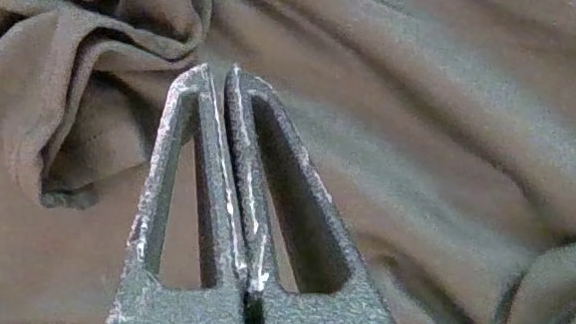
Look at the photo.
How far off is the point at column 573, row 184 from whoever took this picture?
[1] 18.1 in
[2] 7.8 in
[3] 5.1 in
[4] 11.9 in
2

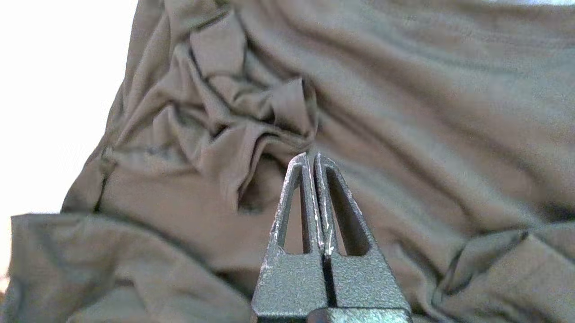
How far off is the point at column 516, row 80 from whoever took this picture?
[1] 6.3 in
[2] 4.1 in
1

